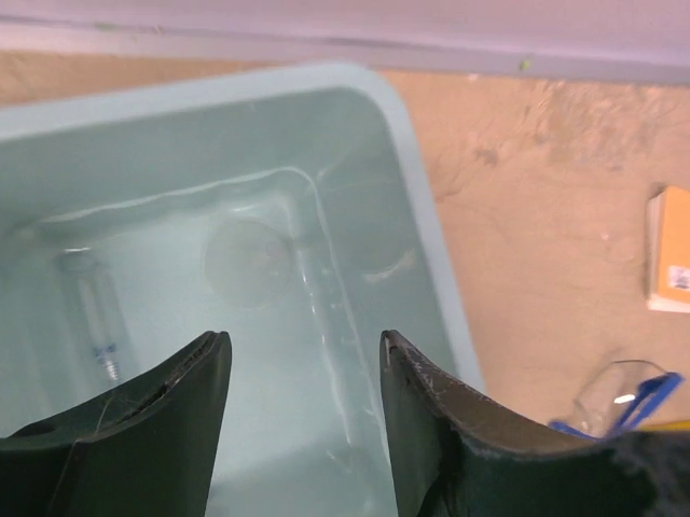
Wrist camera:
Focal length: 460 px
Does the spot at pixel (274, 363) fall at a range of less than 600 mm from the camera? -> yep
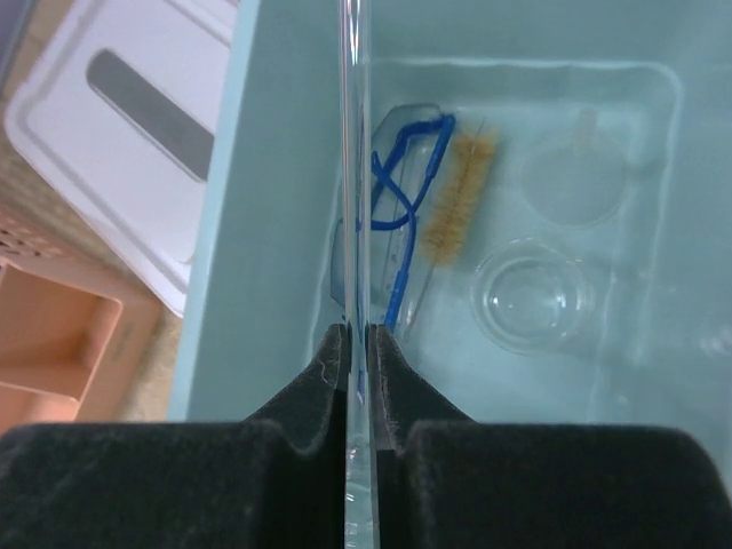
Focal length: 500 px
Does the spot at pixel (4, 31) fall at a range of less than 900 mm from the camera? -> yep
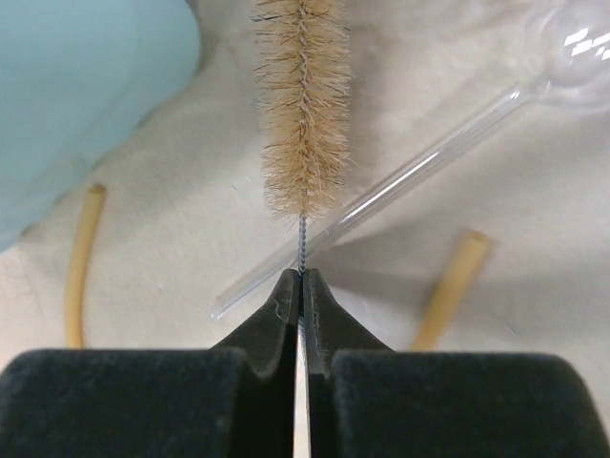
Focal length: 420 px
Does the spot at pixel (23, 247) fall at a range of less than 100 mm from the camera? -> nope
